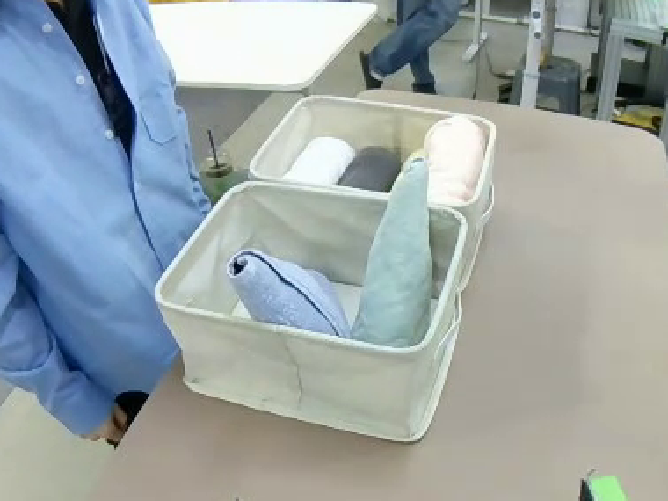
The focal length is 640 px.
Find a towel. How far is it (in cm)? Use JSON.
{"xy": [394, 313], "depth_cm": 64.5}
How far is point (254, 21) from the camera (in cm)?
157.0
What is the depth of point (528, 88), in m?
2.330
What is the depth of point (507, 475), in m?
0.610
